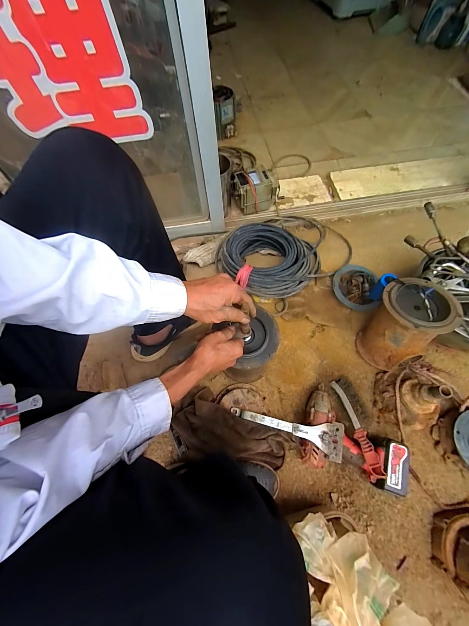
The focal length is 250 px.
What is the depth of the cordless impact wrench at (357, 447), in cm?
61.6
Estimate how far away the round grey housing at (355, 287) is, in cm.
79.8
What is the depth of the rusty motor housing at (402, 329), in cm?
64.0
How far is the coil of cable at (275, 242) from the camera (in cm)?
83.1
